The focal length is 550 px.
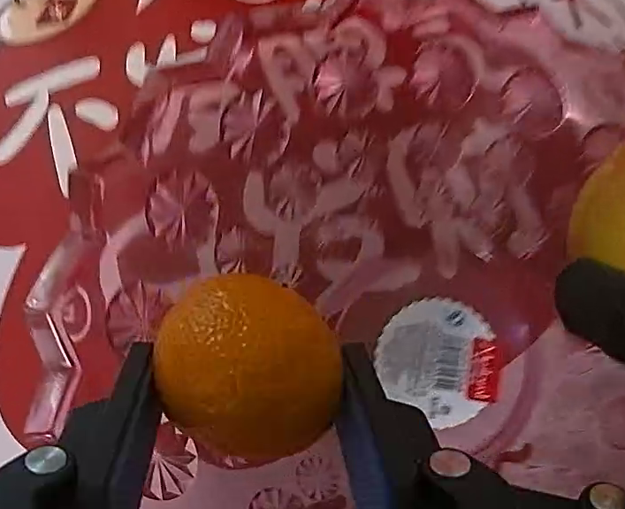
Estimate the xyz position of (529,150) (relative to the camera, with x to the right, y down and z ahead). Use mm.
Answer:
(99, -45, 229)

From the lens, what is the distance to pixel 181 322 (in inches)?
3.95

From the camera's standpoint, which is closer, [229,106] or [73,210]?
[73,210]

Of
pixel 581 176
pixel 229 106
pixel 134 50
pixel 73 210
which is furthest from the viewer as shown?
pixel 134 50

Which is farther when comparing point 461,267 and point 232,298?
point 461,267

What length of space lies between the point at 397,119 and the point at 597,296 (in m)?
0.13

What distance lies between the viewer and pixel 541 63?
0.21m

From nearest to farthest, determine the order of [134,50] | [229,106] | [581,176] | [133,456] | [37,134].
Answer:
[133,456] < [229,106] < [581,176] < [37,134] < [134,50]

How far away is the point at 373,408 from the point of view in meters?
0.10

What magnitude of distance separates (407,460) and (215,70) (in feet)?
0.49

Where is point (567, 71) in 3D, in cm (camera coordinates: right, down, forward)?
(11.3, -7.6, 20.8)

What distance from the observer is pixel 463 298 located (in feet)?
0.74

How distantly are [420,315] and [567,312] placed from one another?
0.10m

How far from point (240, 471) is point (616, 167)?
15.0 centimetres

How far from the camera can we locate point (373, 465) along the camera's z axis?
0.09m

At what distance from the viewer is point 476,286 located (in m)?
0.23

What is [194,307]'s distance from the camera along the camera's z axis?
10.1cm

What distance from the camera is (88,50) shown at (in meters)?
0.26

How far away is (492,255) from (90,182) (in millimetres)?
170

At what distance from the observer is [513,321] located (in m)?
0.23

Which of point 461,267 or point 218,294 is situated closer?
point 218,294

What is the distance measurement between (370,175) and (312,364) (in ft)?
0.47

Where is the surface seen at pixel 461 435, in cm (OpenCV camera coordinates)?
(6.2, 7.3, 20.7)
